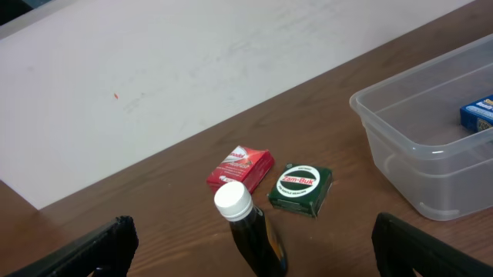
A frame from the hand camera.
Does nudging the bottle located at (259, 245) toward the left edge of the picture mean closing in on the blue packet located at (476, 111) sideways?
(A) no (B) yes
(A) no
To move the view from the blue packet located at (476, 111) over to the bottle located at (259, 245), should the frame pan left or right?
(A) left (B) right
(A) left
